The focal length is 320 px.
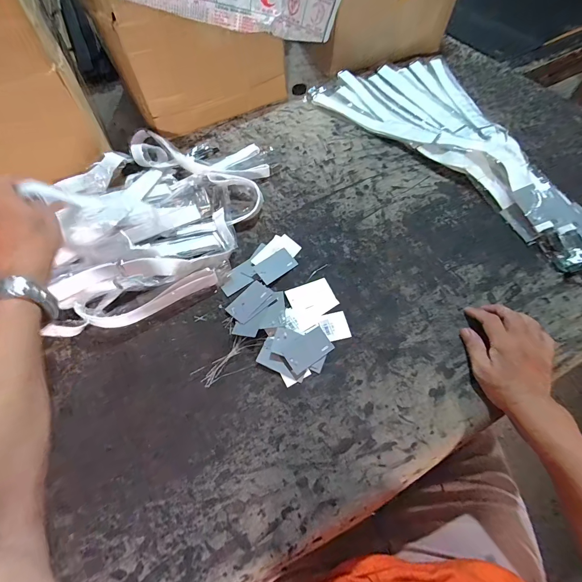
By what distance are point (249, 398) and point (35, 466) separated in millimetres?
250

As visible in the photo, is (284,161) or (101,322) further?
(284,161)

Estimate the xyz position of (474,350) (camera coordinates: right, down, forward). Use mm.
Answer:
(255, 80, 474)

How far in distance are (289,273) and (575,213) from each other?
497 millimetres

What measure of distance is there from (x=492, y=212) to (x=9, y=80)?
897mm

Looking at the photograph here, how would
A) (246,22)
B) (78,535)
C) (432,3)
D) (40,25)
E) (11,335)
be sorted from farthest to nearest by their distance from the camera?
(432,3), (246,22), (40,25), (78,535), (11,335)

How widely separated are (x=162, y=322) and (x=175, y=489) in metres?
0.222

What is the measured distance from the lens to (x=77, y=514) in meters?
0.389

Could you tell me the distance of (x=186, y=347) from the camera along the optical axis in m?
0.482

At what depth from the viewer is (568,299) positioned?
534 millimetres

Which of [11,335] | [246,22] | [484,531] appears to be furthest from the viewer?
[246,22]

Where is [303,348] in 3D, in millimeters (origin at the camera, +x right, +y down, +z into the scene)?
(17, 81, 482)

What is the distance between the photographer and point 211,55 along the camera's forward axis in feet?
2.045

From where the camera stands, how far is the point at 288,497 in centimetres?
40.4

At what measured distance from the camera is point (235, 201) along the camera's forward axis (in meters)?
0.631

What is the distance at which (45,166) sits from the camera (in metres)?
0.609

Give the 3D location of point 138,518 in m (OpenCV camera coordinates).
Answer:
(-0.181, 0.265, 0.393)

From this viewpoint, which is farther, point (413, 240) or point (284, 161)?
point (284, 161)

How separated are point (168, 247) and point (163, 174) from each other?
0.647 ft

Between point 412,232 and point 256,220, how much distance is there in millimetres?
290

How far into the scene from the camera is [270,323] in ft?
1.608

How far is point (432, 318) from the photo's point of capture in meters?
0.513

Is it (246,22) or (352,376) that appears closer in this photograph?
(352,376)
